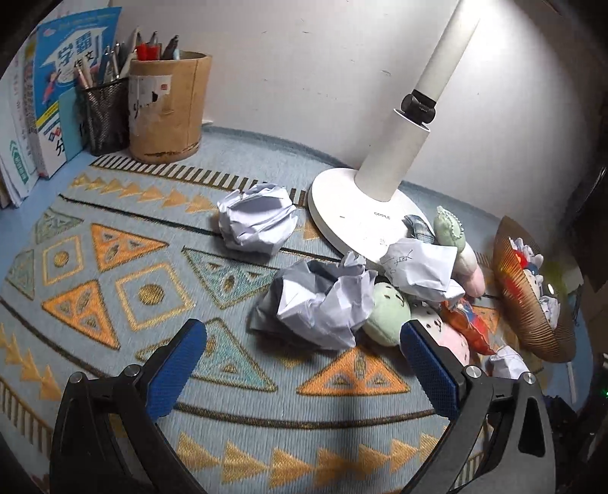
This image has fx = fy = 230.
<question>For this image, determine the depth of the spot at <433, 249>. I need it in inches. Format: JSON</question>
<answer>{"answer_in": 5.7}</answer>
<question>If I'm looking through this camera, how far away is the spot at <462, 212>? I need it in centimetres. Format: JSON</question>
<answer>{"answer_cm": 33.0}</answer>
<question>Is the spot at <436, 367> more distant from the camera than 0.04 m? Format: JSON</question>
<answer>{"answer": true}</answer>
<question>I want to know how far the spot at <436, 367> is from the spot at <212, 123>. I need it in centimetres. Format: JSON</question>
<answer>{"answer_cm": 33.7}</answer>
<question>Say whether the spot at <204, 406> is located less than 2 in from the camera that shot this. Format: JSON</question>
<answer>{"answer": false}</answer>
